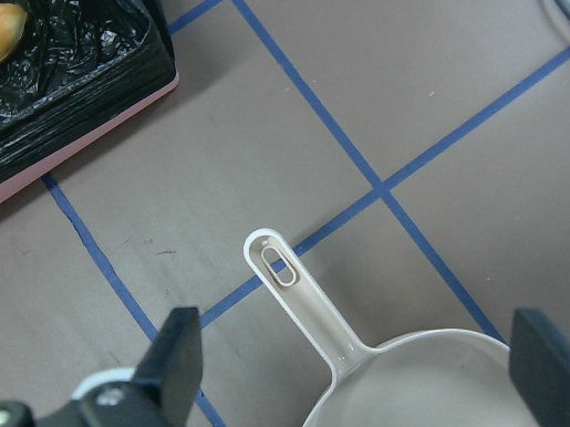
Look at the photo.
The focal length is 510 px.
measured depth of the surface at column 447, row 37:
47.4 centimeters
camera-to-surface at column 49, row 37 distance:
46.3 centimeters
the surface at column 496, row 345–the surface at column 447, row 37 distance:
28.4 centimeters
